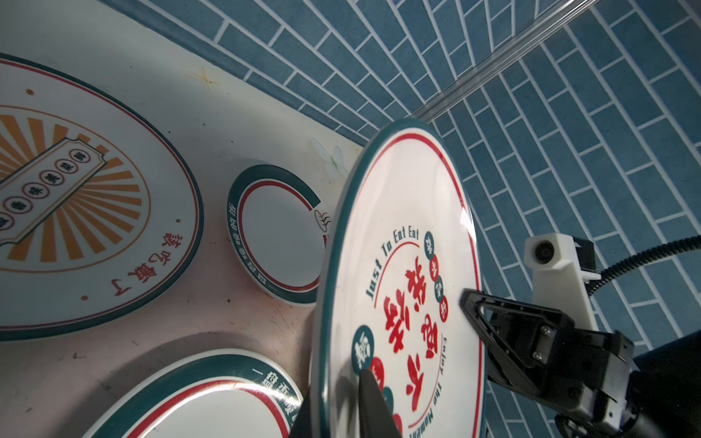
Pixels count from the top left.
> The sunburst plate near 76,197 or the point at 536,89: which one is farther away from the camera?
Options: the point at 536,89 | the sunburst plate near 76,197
the point at 536,89
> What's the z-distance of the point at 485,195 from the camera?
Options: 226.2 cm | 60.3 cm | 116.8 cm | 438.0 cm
60.3 cm
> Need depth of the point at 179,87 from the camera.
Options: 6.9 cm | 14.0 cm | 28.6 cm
28.6 cm
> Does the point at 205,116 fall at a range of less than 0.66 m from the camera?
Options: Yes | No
Yes
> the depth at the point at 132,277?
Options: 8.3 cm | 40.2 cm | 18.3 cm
18.3 cm
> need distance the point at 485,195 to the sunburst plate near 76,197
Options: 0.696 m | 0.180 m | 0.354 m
0.696 m
